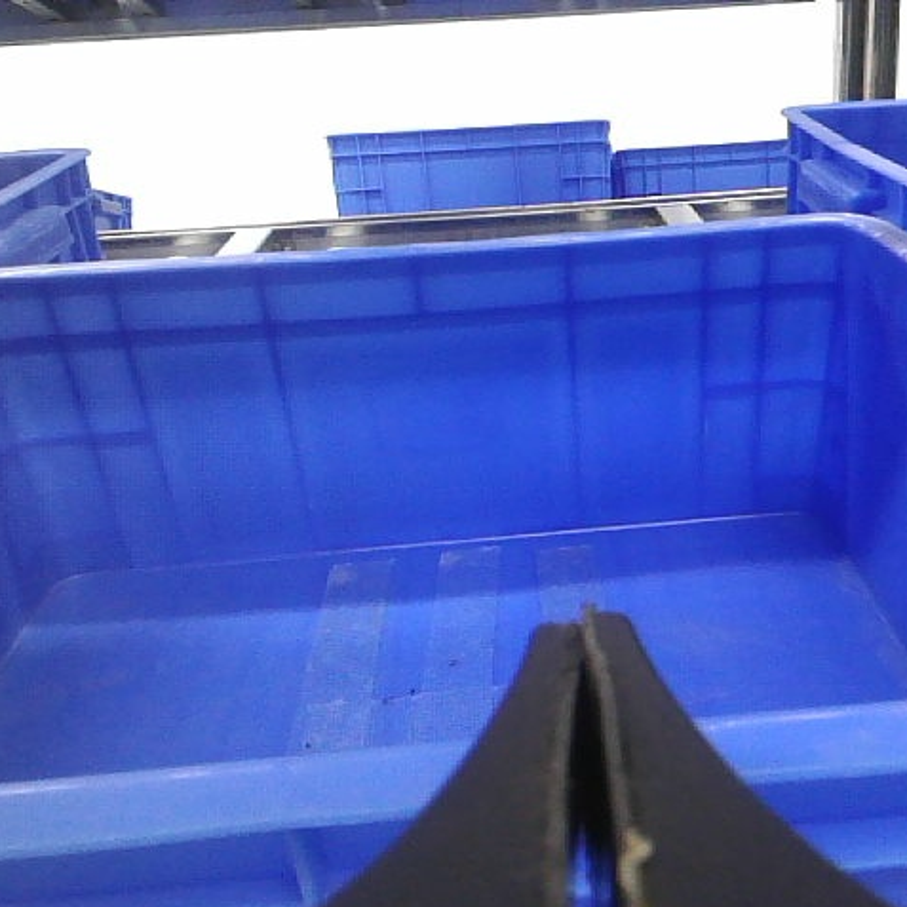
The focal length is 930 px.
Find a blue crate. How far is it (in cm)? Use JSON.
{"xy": [525, 162], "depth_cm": 126.1}
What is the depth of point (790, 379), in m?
0.45
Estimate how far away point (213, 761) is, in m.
0.36
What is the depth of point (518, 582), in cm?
44.0
